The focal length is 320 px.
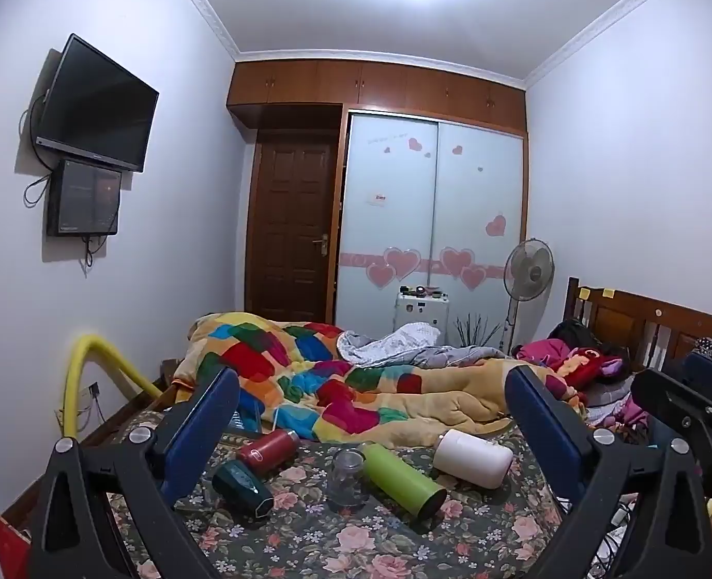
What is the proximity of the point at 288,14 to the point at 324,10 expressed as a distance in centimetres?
26.8

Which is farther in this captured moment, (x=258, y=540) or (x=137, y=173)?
(x=137, y=173)

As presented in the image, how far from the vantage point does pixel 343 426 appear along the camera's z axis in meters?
0.785

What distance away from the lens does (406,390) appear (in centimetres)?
101.7

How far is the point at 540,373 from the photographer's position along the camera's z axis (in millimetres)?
883

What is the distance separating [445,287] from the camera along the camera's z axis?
7.967 feet

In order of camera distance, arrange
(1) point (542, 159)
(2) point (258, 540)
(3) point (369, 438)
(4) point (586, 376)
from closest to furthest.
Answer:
(2) point (258, 540), (3) point (369, 438), (4) point (586, 376), (1) point (542, 159)

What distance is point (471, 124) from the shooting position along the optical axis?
87.27 inches

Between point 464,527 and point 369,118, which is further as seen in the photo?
point 369,118

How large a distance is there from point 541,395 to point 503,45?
262.0cm

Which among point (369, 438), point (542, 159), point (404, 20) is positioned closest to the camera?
point (369, 438)

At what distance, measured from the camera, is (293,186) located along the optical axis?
2.933 metres

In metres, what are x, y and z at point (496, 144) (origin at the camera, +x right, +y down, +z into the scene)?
(1.153, -1.201, 2.255)

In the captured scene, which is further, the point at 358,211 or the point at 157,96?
the point at 358,211

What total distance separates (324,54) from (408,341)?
2362mm

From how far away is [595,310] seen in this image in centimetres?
136.7

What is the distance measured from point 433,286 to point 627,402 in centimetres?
172.1

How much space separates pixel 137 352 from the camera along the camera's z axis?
143.9 centimetres

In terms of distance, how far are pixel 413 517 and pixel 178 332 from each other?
2.013m

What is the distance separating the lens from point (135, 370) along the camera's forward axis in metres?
1.327

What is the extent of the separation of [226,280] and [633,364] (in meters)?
3.126

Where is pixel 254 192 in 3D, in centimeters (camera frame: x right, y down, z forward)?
(-101.3, -94.8, 294.4)

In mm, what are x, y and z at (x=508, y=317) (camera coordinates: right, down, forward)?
(1105, 215, 2131)
